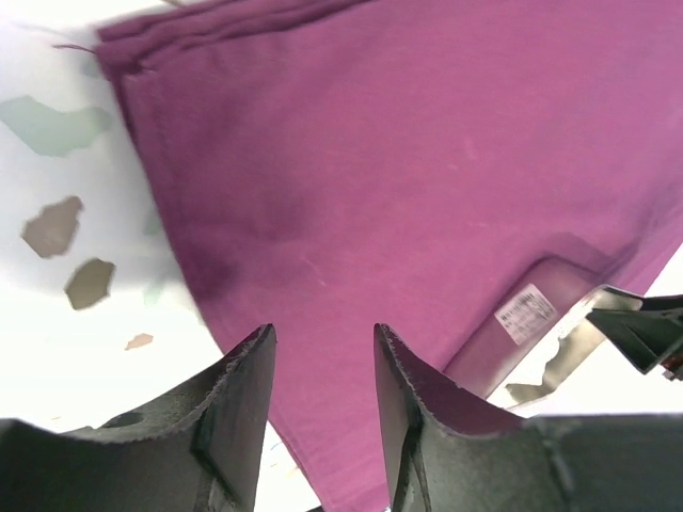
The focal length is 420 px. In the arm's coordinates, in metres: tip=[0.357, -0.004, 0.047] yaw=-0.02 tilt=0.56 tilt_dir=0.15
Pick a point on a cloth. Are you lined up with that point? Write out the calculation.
Cloth: pixel (361, 164)
Spot straight below the gripper: (281, 266)
Error right in the image ~ 0.037 m
Error up in the image ~ 0.037 m
Image right, in the arm's axes = (cos(yaw), sin(yaw)) = (cos(-0.02), sin(-0.02)) = (1.000, -0.020)
Image up, in the arm's axes = (-sin(yaw), cos(yaw)) = (0.020, 1.000)
Move = error right * image right + error up * image up = 0.037 * (1.000, -0.020) + 0.037 * (0.020, 1.000) = (0.038, 0.036) m
New position = tip + move = (0.357, -0.004) + (0.038, 0.036) = (0.395, 0.032) m
Length of the move = sqrt(0.038**2 + 0.036**2) = 0.052 m
Lined up (within 0.02 m)? 0.052 >= 0.02, so no
